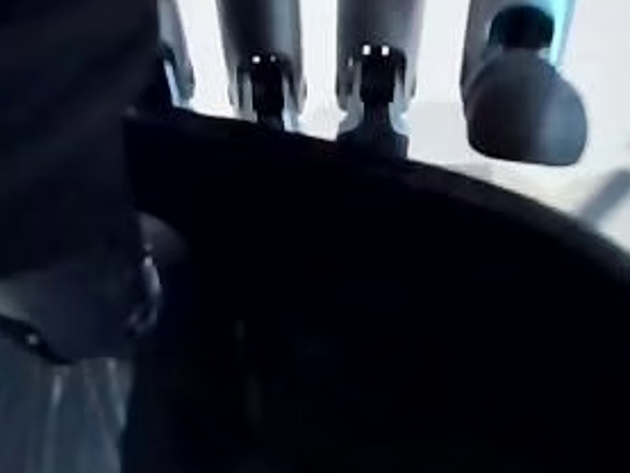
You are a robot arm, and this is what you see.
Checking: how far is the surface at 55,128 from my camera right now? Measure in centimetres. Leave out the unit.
6.5
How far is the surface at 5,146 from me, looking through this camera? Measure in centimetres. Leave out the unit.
6.3
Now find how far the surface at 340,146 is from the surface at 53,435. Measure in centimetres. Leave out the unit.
7.8
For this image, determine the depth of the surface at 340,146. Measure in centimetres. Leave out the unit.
11.1
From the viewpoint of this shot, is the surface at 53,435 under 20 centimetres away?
Yes.
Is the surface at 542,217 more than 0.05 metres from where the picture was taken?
Yes.
